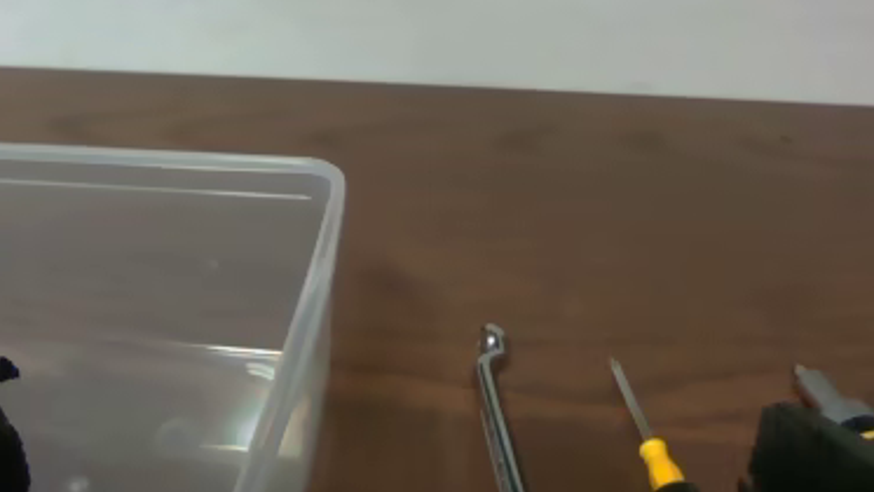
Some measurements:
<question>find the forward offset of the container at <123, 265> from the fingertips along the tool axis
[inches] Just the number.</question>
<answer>8.9</answer>
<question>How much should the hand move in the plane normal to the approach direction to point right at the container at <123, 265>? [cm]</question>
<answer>11.8 to the left, 10.4 down</answer>
